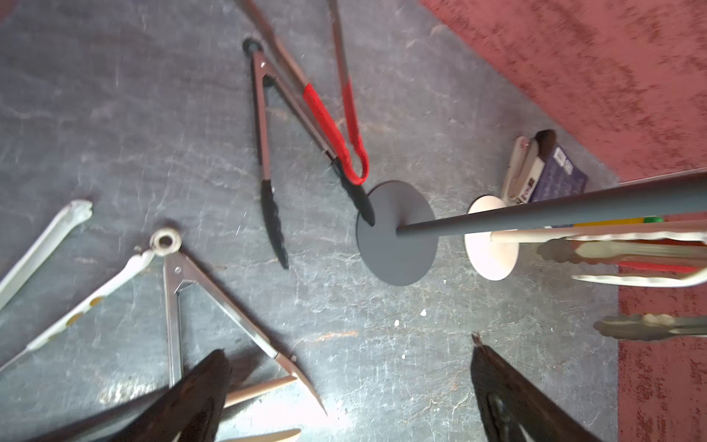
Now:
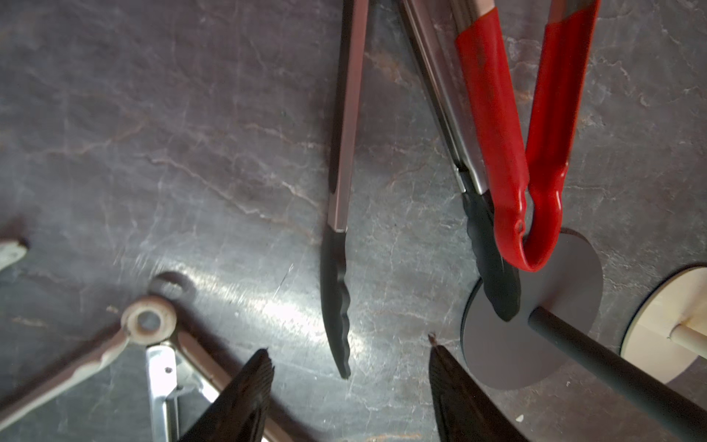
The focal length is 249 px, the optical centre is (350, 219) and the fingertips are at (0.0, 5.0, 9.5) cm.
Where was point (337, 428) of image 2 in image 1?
[294, 330]
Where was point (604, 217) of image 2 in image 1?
[417, 173]
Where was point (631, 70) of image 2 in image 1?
[397, 105]
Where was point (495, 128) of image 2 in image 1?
[326, 124]
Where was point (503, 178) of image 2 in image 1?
[337, 144]
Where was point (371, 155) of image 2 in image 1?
[279, 151]
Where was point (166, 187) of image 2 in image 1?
[172, 175]
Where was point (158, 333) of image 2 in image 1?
[171, 247]
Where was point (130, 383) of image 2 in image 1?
[147, 302]
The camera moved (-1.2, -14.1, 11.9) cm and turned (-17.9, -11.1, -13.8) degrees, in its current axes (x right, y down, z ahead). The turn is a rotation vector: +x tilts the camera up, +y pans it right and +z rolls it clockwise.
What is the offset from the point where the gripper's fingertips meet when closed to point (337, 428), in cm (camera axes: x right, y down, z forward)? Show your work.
In image 1: (294, 330)
Lens distortion: small
With the camera's turn undone = (294, 330) rotated by (17.9, 11.1, 13.8) degrees = (332, 235)
Disparity in y = 235 - 428 = -193 px
Pixels from centre = 235 - 219 = 16 px
Depth = (focal length * move down - pixels from centre * move ahead) / disparity = (249 * (-14.1) - 16 * 11.9) / (-193) = (-3510.9 - 190.4) / (-193) = -3701.3 / (-193) = 19.2 cm
Right of the camera ≈ -1.0 cm
Down from the camera ≈ 15.2 cm
From the fingertips = (right, down, depth) - fingertips = (-1.0, 15.2, 19.2) - (0.0, 5.0, 9.5) = (-1.0, 10.2, 9.7) cm
If I closed now, would that point be between the fingertips? no
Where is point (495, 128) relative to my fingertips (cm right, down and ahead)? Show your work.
In image 1: (326, 124)
Lens distortion: small, but non-square pixels can throw off triangulation
Estimated depth ≈ 11.9 cm
Right of the camera ≈ 7.0 cm
Down from the camera ≈ -4.1 cm
From the fingertips = (right, down, depth) - fingertips = (7.0, -4.1, 11.9) - (0.0, 5.0, 9.5) = (7.0, -9.1, 2.4) cm
If I closed now, would that point be between the fingertips? no
